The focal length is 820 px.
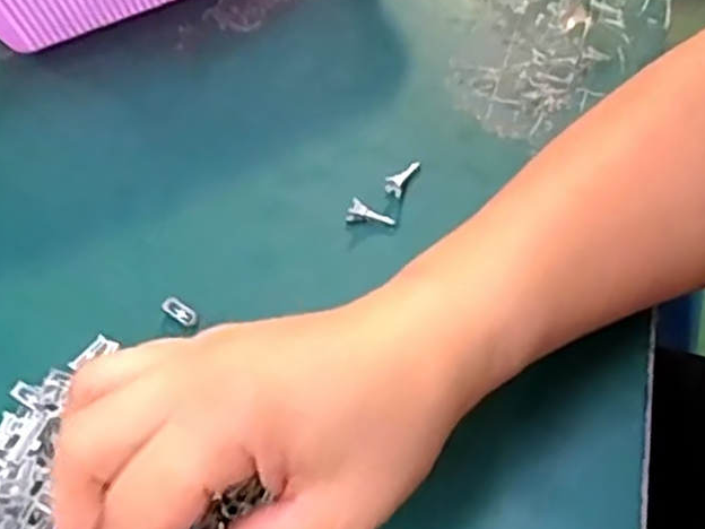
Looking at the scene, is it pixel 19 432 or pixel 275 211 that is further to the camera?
pixel 275 211

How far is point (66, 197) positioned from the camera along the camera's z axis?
39.5 cm

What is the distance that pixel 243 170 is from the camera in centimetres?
38.8

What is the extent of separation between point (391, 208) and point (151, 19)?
191 millimetres

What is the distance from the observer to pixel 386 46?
0.415m

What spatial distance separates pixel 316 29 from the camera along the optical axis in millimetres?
427

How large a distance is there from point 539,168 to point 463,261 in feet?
0.181

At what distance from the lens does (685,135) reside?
27.7cm

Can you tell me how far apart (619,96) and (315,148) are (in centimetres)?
14.7

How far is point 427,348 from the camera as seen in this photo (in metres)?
0.237

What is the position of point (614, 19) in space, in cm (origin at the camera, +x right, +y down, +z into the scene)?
(13.4, -12.5, 40.0)

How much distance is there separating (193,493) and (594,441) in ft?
0.475

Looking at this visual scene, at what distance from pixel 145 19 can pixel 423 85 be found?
0.165m

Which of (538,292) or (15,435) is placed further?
(15,435)

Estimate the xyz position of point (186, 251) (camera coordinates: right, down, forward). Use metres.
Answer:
(-0.073, -0.007, 0.373)

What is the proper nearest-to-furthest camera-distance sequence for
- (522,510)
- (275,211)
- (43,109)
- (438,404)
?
(438,404) < (522,510) < (275,211) < (43,109)

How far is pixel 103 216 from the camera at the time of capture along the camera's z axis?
38.8cm

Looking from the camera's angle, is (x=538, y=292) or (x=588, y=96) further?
(x=588, y=96)

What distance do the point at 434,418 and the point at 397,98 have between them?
201 millimetres

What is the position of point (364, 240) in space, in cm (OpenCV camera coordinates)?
(0.6, -1.1, 35.5)

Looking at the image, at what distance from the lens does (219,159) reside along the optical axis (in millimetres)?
393

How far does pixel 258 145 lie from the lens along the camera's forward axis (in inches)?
15.52

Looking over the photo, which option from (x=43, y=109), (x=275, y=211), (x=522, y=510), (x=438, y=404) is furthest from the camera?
(x=43, y=109)
